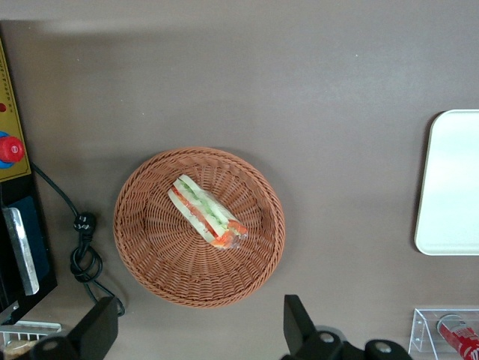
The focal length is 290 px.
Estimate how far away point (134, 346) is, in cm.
61.4
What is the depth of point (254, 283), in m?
0.511
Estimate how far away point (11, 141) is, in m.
0.468
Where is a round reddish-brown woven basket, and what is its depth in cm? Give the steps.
Location: (163, 251)
Opposite edges: (114, 227), (284, 227)
Size in the image = 284 - 114 = 170 px
Actual size ≈ 28.9 cm
Distance from the camera = focal length · actual size / size in the image = 290 · 28.9 / 170 = 49.3 cm
